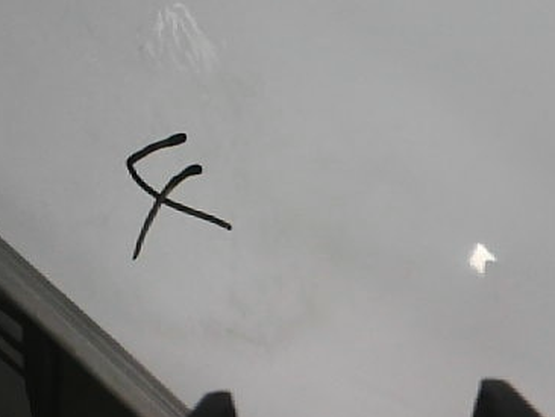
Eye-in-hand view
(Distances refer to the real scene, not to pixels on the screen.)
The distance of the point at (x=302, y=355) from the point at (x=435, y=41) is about 0.151 m.
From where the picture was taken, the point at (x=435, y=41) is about 0.312 m away.
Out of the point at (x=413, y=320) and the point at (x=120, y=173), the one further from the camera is the point at (x=120, y=173).
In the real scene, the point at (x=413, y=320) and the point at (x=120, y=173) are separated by 0.159 m, point to point.
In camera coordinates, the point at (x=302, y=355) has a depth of 0.339 m.
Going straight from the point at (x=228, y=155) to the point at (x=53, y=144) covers 0.094 m.
